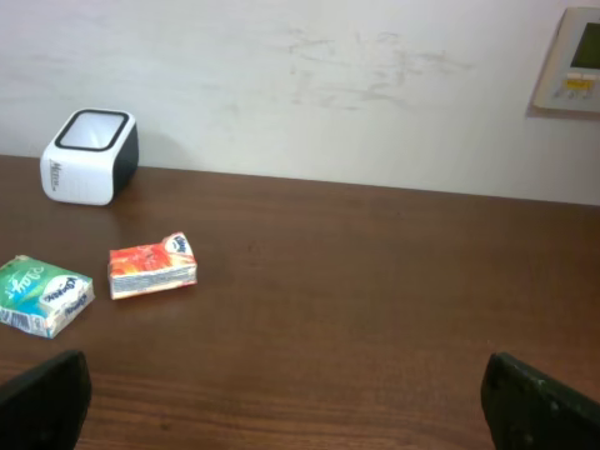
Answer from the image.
Operator: Work out how far the scanner @ (88, 158) is from the camera's viewpoint.
a) 33.5 cm
b) 47.4 cm
c) 23.7 cm
Robot: b
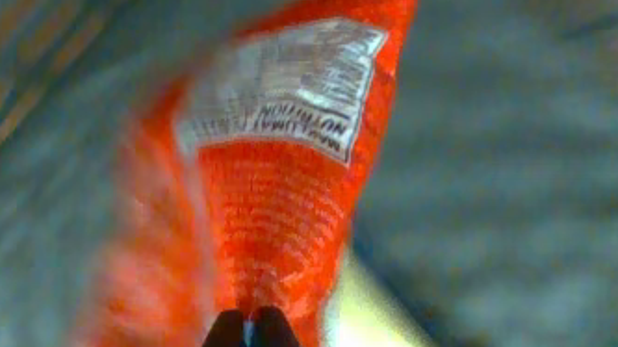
Operator: Work out how far the point at (10, 301) is from the camera's viewpoint.
a) 43.0 cm
b) 23.9 cm
Robot: b
